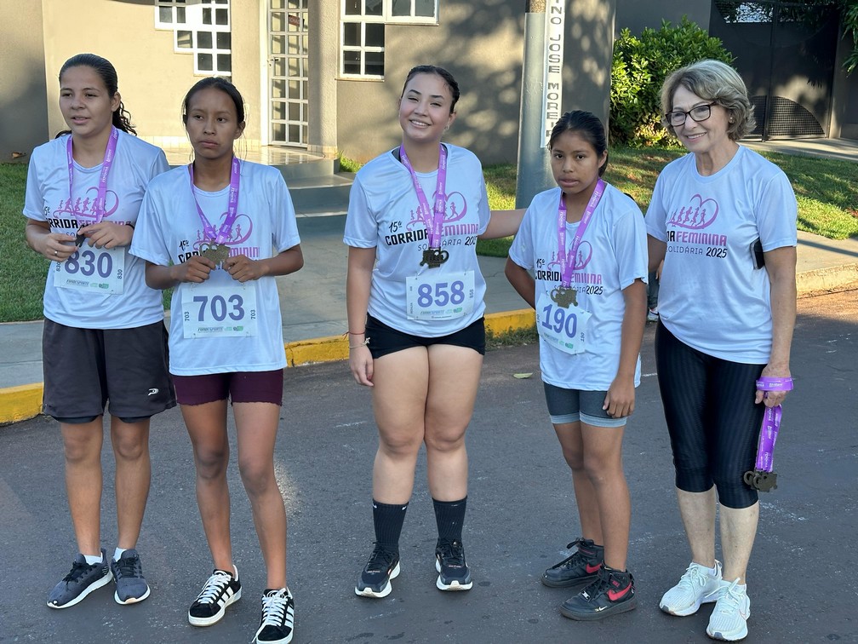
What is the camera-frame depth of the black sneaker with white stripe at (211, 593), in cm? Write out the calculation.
Edges: (236, 567), (195, 626)
Real size parallel to the image plane ≈ 27.5 cm
Apparent size = √((236 − 195)² + (626 − 567)²) = 72 px
Focal length ≈ 990 px
Distance from the camera = focal length × real size ÷ apparent size = 990 × 27.5 ÷ 72 = 378.1 cm
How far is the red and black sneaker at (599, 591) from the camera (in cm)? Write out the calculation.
Edges: (560, 608), (636, 588)
Real size parallel to the image plane ≈ 30.3 cm
Apparent size = √((636 − 560)² + (608 − 588)²) = 79 px
Distance from the camera = focal length × real size ÷ apparent size = 990 × 30.3 ÷ 79 = 379.7 cm
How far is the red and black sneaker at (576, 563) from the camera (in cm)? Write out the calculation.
Edges: (591, 540), (550, 587)
Real size parallel to the image plane ≈ 26.0 cm
Apparent size = √((591 − 550)² + (587 − 540)²) = 62 px
Distance from the camera = focal length × real size ÷ apparent size = 990 × 26.0 ÷ 62 = 415.2 cm
